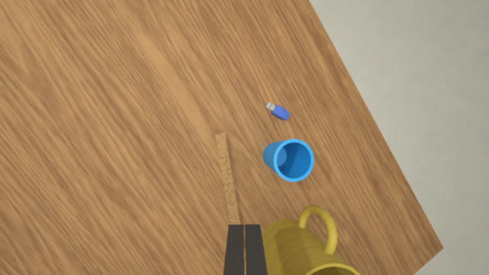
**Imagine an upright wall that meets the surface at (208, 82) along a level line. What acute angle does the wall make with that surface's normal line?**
0°.

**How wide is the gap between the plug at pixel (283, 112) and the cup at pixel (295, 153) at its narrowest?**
3.2cm.

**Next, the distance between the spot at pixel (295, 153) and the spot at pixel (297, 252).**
11.2cm.

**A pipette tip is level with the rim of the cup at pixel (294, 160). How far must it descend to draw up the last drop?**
6.1cm.

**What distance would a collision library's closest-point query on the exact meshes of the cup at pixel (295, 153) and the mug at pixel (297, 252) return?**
4.2cm.

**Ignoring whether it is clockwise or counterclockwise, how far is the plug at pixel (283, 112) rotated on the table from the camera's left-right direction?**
29°.

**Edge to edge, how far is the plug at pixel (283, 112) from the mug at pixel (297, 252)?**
11.5cm.

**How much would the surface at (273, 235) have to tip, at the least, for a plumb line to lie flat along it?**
0°.

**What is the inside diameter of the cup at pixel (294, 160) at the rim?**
4.1cm.

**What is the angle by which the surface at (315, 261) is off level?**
90°.

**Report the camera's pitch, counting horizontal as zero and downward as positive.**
80°.

